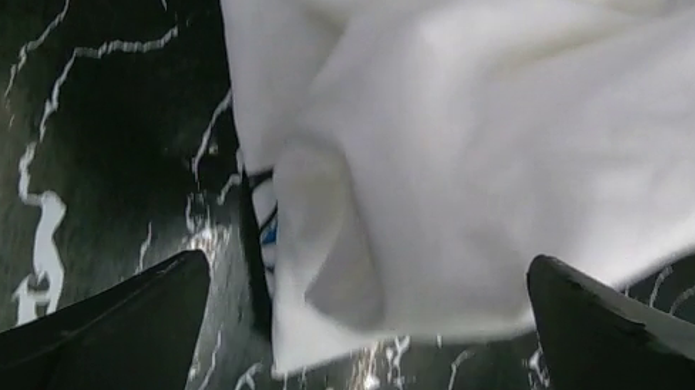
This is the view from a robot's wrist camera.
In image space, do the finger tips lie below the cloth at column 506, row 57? Yes.
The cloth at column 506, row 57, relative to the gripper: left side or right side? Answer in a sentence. Relative to the end effector, the cloth at column 506, row 57 falls on the right.
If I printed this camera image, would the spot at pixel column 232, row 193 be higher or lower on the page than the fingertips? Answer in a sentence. The spot at pixel column 232, row 193 is higher in the camera image.
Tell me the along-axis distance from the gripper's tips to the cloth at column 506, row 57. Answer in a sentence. Only counting the approach direction, the cloth at column 506, row 57 is forward of the fingertip plane by 0.073 m.
